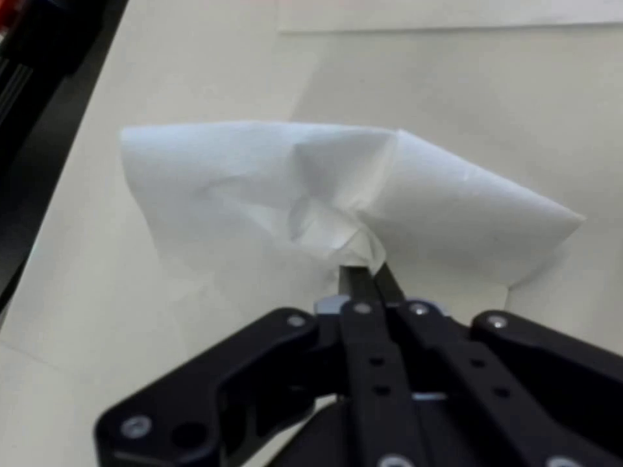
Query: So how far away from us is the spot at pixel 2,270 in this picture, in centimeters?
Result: 28.7
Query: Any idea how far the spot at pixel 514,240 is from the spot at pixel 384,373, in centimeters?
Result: 10.1
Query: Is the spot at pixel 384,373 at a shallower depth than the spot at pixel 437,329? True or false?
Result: True
